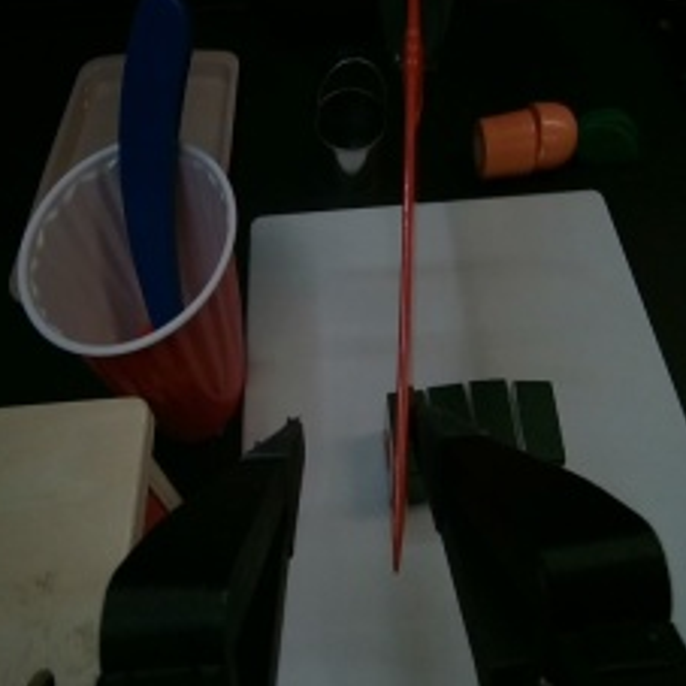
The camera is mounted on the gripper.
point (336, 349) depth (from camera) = 0.312 m
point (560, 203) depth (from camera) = 0.362 m
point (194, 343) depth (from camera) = 0.213 m
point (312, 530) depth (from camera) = 0.261 m
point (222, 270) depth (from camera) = 0.208 m
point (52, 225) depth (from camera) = 0.228 m
